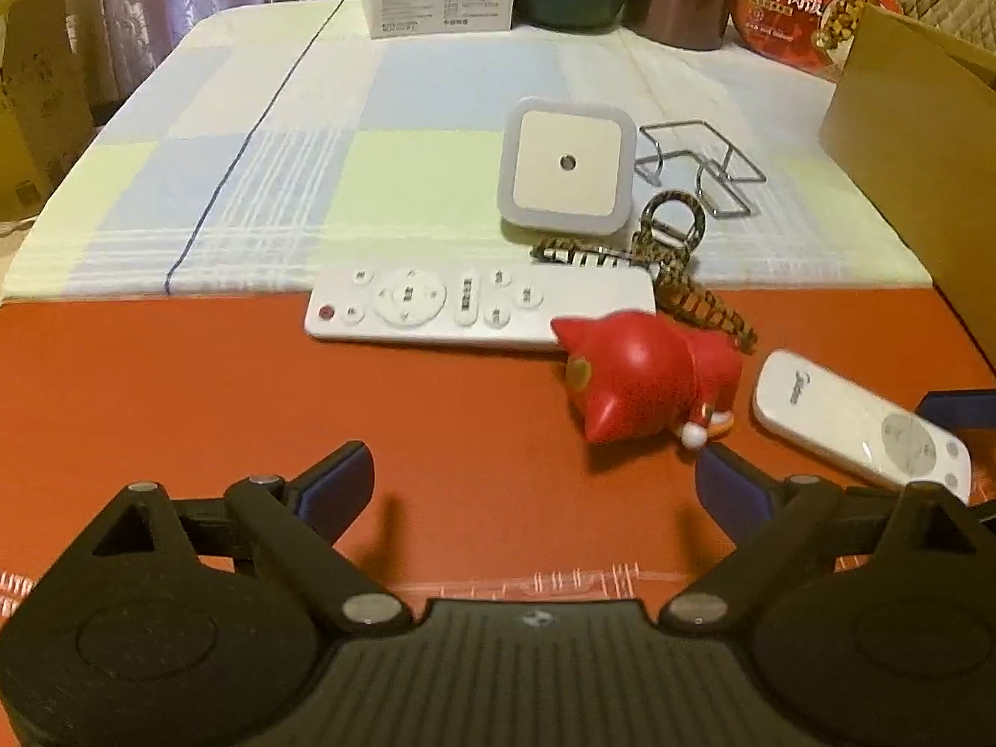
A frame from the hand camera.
Question: To bring the white remote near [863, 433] toward the red cat figurine, should the gripper drag it leftward in the image?
Answer: Yes

Question: If you swept your gaze across the photo from one side edge to the other, which edge, left or right, should you start from to reach the white remote as early as possible?
Answer: Right

